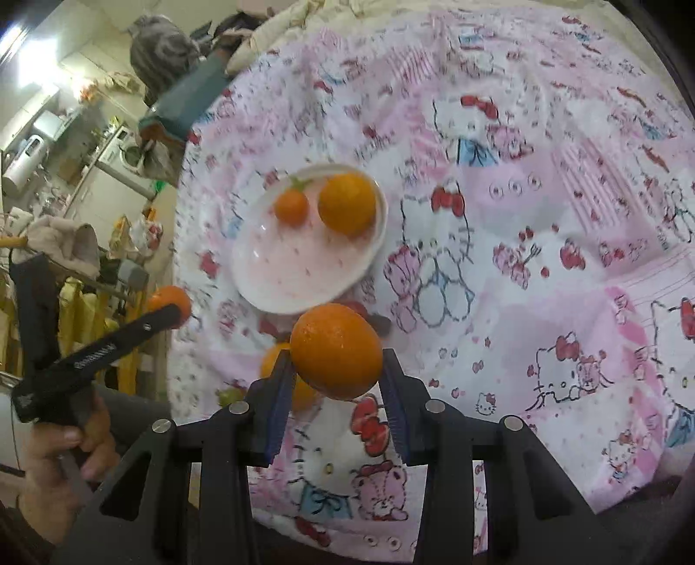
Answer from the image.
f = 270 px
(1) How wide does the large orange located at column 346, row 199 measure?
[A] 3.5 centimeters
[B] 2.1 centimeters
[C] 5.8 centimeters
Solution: [C] 5.8 centimeters
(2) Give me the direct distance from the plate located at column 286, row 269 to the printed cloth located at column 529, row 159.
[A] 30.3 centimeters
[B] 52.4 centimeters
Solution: [A] 30.3 centimeters
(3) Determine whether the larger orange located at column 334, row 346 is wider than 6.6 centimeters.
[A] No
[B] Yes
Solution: [A] No
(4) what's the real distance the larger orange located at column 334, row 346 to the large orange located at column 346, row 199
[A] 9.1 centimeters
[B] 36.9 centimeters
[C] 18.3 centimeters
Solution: [C] 18.3 centimeters
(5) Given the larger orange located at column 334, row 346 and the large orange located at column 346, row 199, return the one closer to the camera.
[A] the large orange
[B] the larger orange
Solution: [B] the larger orange
